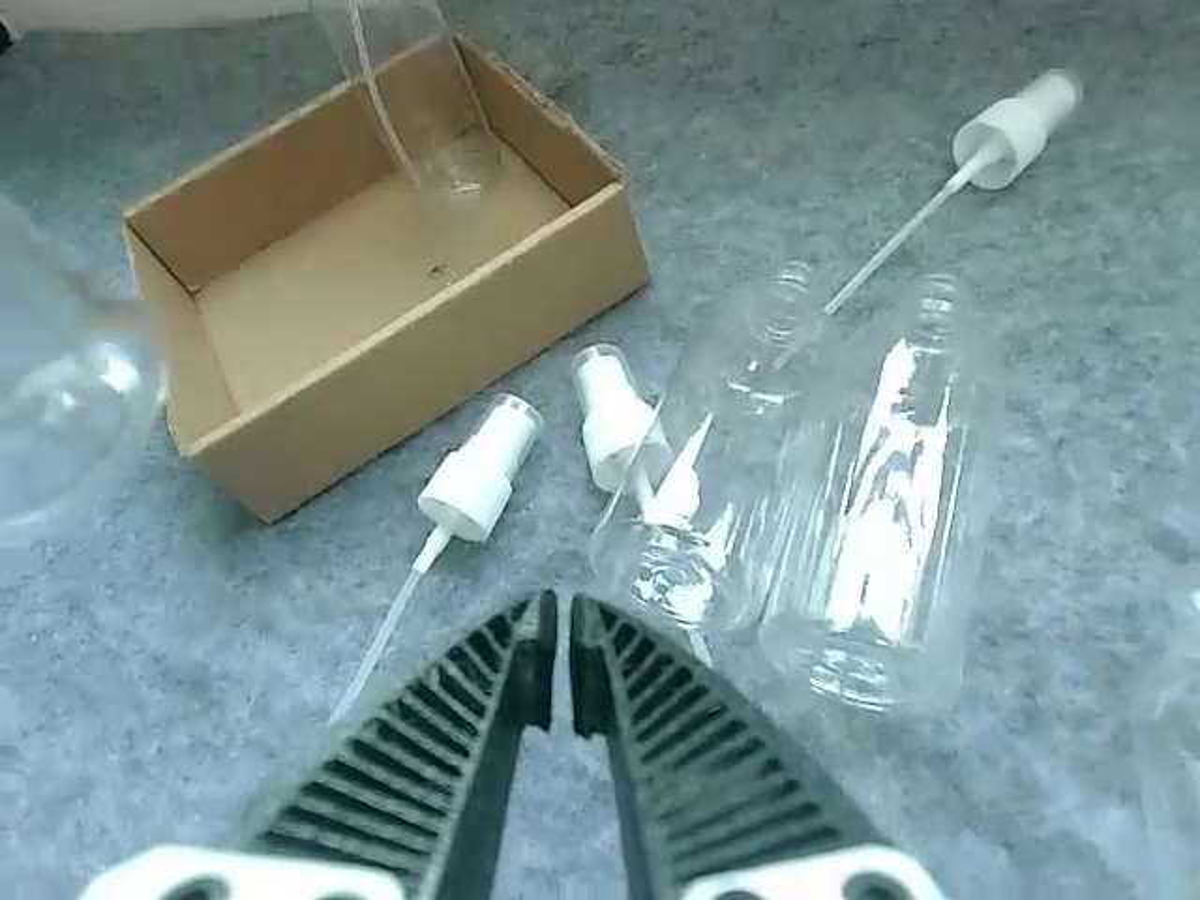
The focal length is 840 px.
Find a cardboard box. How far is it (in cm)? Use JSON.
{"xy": [420, 368], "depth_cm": 26.2}
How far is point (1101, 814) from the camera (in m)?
0.168
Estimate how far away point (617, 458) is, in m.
0.236
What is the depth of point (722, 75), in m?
0.348
